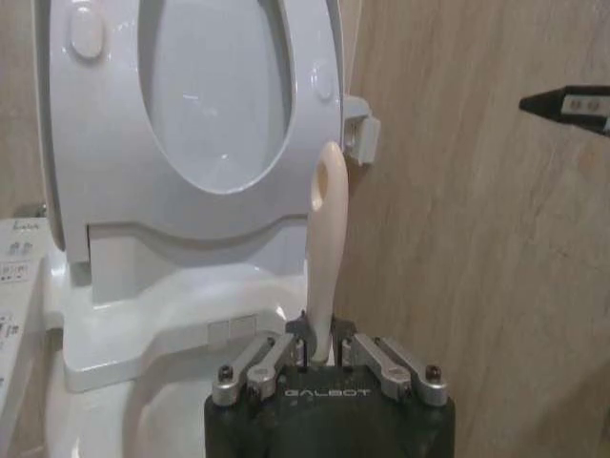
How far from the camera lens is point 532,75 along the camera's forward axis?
542 millimetres

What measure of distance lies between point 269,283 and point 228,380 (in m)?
0.401

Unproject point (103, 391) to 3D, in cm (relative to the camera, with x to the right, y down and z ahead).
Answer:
(-25.0, 14.6, 37.5)

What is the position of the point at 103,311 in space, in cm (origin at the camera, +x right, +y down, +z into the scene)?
(-27.6, 8.0, 41.5)

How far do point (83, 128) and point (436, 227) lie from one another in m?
0.668

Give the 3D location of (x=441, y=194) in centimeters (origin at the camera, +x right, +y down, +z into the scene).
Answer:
(30.2, -6.5, 70.3)

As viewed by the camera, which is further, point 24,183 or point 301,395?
point 24,183

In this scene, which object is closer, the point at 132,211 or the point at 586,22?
the point at 132,211

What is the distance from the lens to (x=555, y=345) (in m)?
0.526

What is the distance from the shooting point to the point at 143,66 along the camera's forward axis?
383mm

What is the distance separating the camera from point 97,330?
1.305 ft

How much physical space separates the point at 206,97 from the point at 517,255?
0.582 meters

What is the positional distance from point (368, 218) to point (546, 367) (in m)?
0.496

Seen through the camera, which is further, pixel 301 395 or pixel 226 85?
pixel 226 85

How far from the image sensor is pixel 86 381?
36.7 cm

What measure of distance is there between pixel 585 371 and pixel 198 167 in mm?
659

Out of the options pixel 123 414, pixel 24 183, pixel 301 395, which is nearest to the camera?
pixel 301 395

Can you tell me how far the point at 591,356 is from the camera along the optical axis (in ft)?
1.595

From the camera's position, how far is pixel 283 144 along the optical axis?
462 mm

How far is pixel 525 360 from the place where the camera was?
0.565 meters

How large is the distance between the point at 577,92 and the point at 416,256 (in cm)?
55.6

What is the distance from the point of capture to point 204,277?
486mm

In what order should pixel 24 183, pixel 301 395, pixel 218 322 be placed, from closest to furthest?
pixel 301 395 → pixel 218 322 → pixel 24 183
